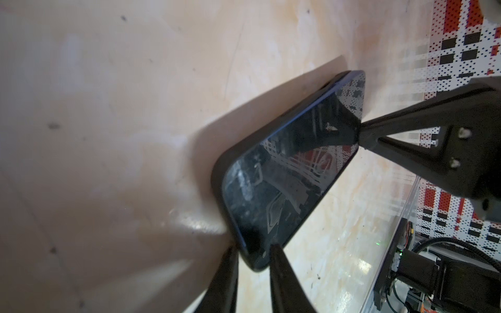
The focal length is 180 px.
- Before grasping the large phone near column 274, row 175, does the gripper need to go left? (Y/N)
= N
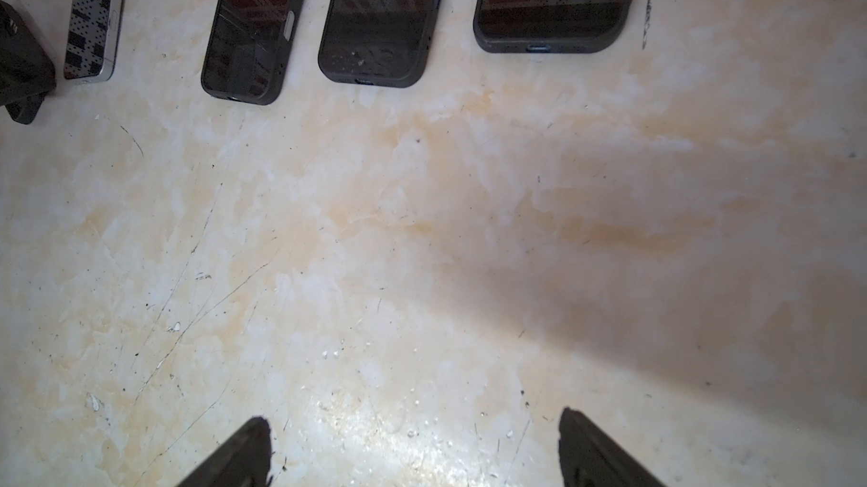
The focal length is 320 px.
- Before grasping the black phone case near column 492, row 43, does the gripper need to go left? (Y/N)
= N
